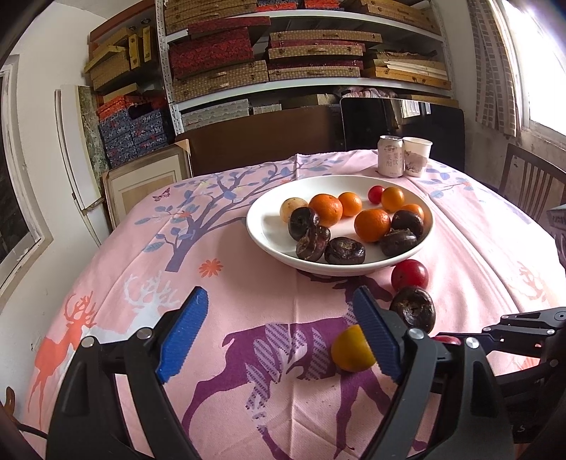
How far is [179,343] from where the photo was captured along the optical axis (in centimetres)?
7.6

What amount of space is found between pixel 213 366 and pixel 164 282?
0.140 m

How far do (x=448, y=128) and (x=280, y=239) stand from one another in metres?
1.481

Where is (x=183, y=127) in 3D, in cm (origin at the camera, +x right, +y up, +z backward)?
(-56.3, 61.2, -106.9)

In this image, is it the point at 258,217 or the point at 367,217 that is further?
the point at 258,217

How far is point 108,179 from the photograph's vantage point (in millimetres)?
1034

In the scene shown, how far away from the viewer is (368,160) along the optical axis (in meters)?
0.548

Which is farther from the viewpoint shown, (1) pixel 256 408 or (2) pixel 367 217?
(2) pixel 367 217

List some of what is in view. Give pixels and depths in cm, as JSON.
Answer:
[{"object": "paper cup", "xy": [417, 156], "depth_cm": 39.3}, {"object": "drink can", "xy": [390, 156], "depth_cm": 41.2}, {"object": "pink printed cloth", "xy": [230, 301], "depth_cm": 21.4}, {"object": "yellow fruit", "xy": [350, 350], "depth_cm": 12.6}, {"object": "dark fruit", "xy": [413, 312], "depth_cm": 14.3}, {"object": "red plum", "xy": [409, 274], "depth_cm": 17.0}]

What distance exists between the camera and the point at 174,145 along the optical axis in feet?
3.383

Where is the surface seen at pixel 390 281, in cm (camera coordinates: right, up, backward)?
(11.6, -5.1, -20.4)

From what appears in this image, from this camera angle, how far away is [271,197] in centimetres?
34.9

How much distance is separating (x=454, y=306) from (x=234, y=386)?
0.215 m

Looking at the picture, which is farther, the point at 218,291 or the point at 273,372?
the point at 218,291

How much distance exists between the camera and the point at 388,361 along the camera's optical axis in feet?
0.213

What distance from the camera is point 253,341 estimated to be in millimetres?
173

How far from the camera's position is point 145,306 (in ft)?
0.699

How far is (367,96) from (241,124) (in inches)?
29.87
